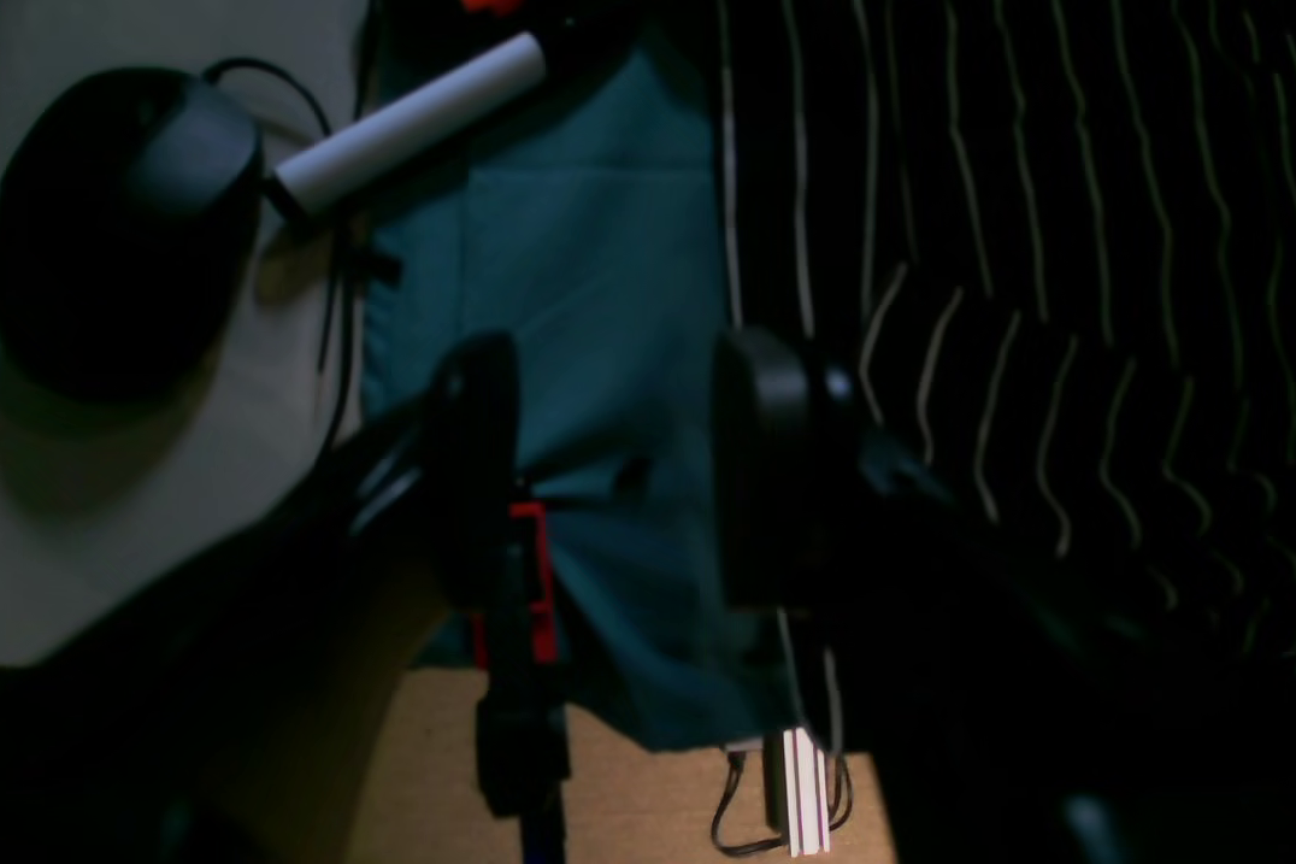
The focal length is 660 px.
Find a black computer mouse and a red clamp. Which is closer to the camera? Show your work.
Black computer mouse: at (124, 225), depth ≈ 19.9 cm
Red clamp: at (529, 580), depth ≈ 22.0 cm
Comparison: 19.9 < 22.0
Closer to the camera: black computer mouse
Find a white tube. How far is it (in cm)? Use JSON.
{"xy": [413, 117], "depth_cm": 21.7}
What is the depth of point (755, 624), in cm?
24.0
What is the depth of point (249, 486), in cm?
22.3
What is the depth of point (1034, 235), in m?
0.256
